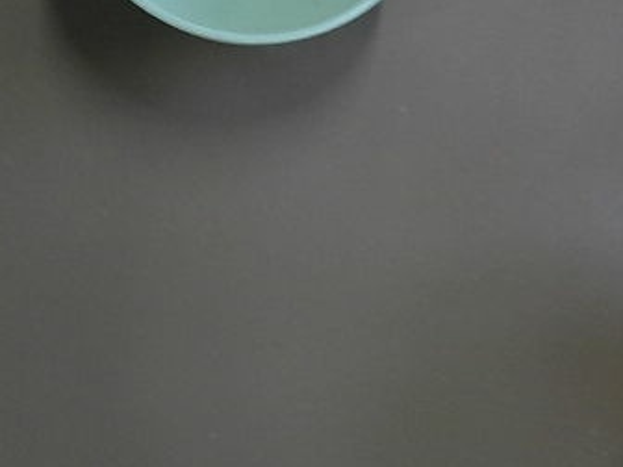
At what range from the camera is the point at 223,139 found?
349 millimetres

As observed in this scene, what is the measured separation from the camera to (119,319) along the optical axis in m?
0.34

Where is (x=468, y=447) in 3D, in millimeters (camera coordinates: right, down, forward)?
(65, 89, 360)

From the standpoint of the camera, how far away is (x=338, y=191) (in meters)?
0.35

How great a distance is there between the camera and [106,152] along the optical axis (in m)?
0.34

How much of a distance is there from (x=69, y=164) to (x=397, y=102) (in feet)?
0.45

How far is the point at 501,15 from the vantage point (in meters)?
0.36

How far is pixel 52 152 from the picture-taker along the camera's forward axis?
0.34 m

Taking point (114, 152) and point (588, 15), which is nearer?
point (114, 152)

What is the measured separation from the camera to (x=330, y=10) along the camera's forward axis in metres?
0.31

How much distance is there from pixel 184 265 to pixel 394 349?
93 millimetres

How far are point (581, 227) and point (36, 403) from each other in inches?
9.26

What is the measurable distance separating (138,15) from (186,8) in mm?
45

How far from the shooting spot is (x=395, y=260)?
35.7 centimetres

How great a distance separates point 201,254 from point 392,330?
85 millimetres

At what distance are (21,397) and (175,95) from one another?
0.440 ft

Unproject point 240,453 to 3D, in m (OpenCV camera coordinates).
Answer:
(-0.029, 0.088, 0.349)

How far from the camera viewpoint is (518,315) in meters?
0.36

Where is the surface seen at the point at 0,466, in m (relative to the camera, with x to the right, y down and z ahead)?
(-0.121, 0.091, 0.338)
